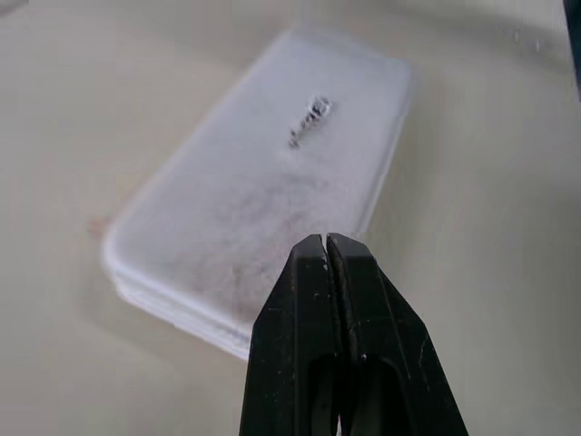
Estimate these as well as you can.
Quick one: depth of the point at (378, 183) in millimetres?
171 mm or so.

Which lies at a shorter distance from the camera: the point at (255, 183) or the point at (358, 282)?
The closer one is the point at (358, 282).

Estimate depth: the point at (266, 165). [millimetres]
Maybe 158 mm.

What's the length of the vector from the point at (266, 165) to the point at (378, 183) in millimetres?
My estimate is 54 mm.

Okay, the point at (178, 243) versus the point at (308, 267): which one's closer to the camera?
The nearer one is the point at (308, 267).

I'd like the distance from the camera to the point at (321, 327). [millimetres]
Roughly 61 mm from the viewpoint.

